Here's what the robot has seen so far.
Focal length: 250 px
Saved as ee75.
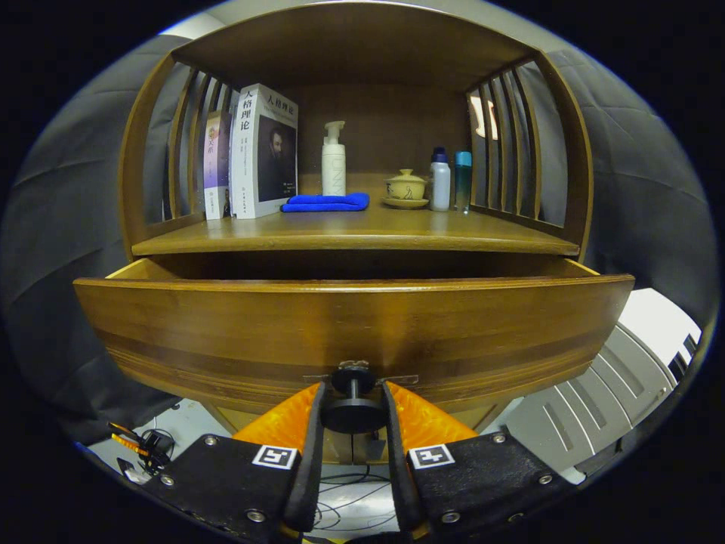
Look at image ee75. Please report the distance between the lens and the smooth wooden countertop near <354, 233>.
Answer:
8.5 in.
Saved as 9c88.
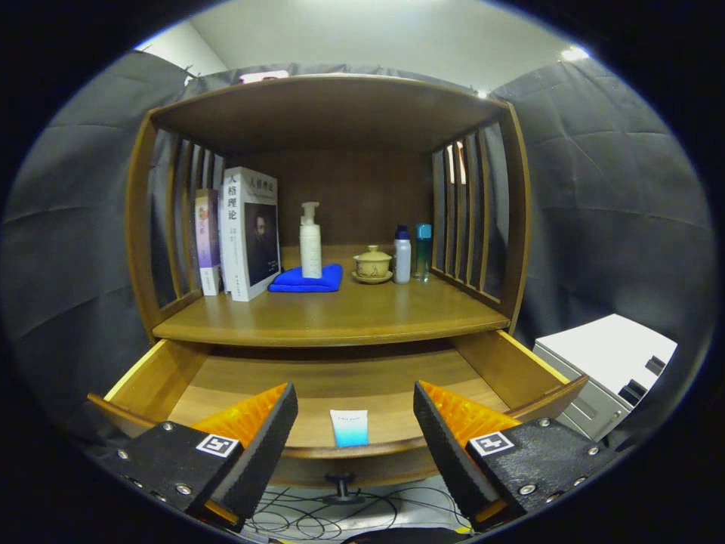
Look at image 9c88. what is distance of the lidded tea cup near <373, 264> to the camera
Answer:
19.7 in.
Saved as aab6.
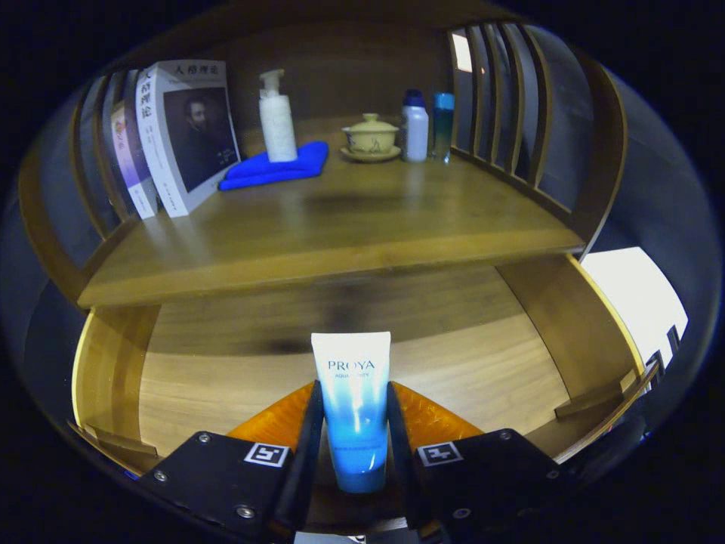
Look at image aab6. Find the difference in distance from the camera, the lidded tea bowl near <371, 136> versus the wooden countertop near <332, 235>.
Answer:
4.0 in.
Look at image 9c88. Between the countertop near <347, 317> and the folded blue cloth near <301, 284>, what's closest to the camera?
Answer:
The countertop.
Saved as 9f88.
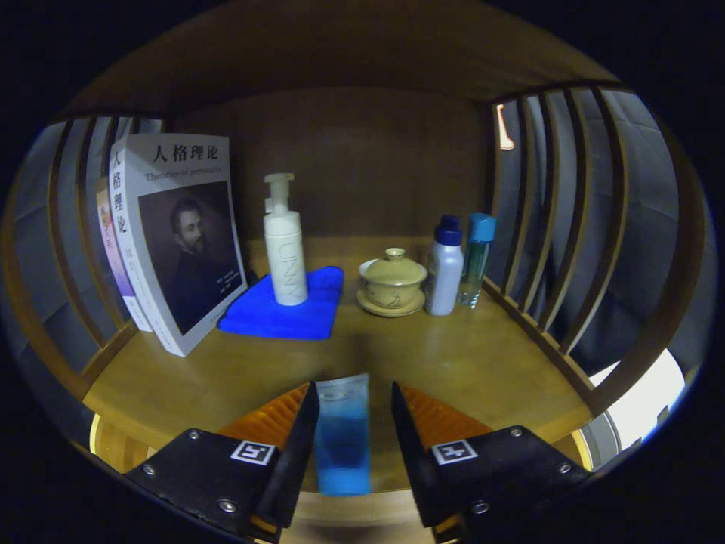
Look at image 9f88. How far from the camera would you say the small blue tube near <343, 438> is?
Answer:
5.5 in.
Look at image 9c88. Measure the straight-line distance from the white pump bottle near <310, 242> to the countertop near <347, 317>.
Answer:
9.1 in.
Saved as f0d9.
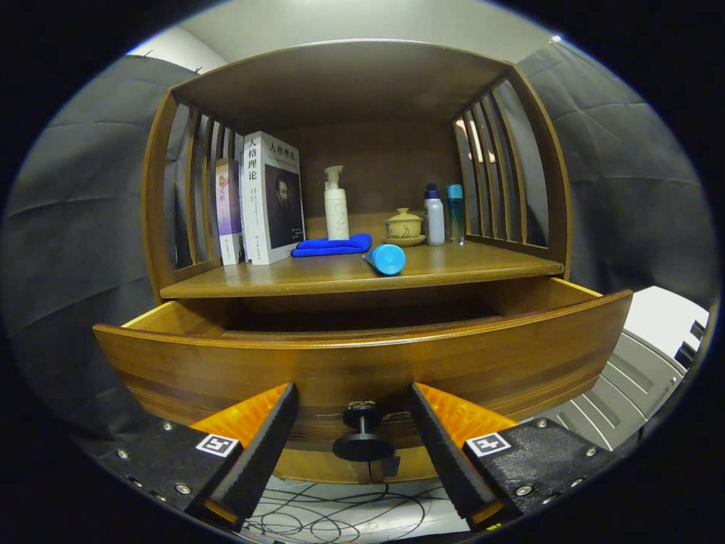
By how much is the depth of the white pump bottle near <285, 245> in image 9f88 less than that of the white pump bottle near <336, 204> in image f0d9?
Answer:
7.8 in.
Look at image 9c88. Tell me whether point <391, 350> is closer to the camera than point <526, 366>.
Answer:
No.
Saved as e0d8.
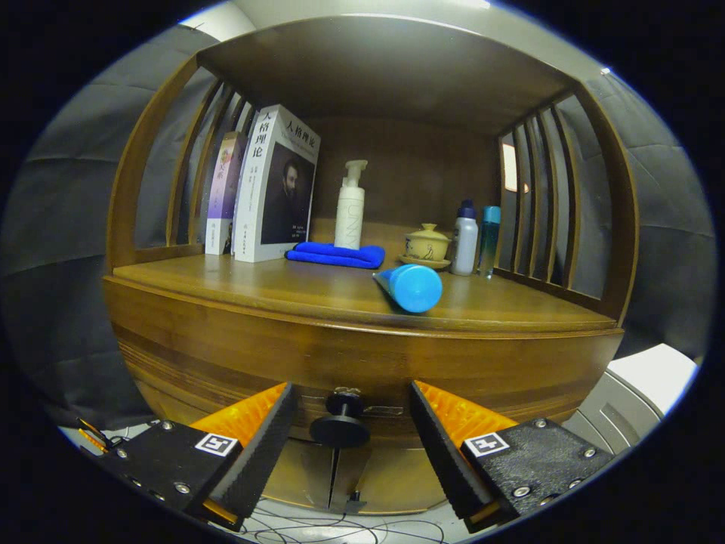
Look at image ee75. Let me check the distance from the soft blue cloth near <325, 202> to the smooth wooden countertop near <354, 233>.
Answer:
7.7 in.
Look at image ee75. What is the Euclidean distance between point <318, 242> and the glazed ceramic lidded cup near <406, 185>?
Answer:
10.5 in.
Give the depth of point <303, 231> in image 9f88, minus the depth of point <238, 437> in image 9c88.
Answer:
11.8 in.
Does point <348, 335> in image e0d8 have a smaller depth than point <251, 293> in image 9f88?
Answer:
Yes.
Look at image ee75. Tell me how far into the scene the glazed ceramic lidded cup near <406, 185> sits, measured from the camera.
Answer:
15.7 in.
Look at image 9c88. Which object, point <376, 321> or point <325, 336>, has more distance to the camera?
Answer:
Point <376, 321>.
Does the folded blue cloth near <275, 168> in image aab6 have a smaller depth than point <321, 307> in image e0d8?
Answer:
No.
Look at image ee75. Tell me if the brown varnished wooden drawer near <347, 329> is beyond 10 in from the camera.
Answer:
No.
